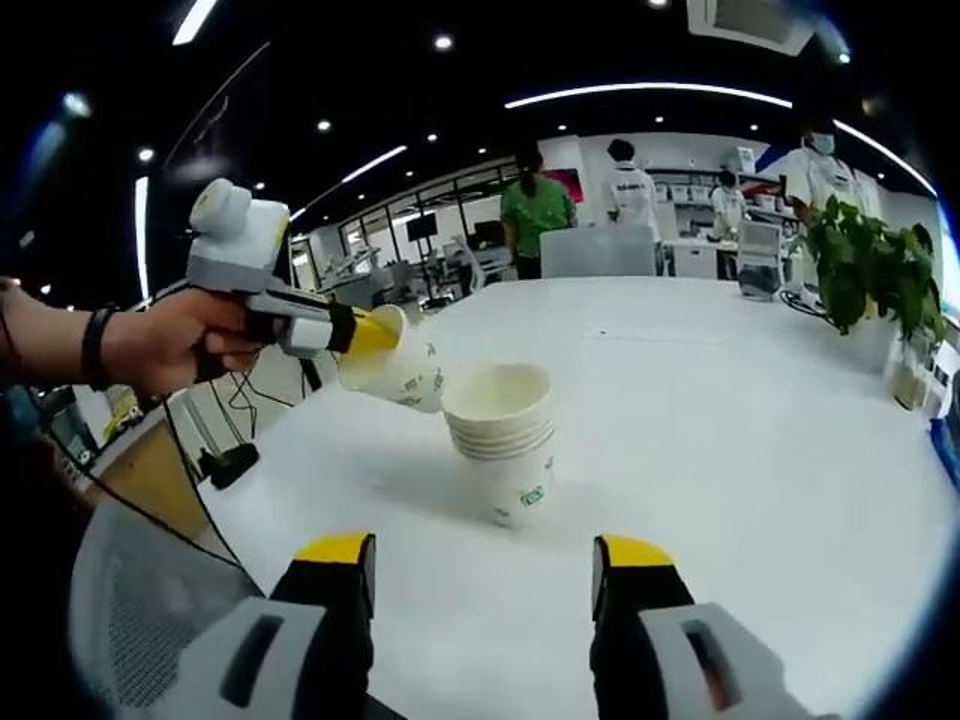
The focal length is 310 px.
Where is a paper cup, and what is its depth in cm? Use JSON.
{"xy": [405, 375], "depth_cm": 23.2}
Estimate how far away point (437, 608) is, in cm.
17.6
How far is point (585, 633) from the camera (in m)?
0.139
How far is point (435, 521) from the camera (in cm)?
25.2
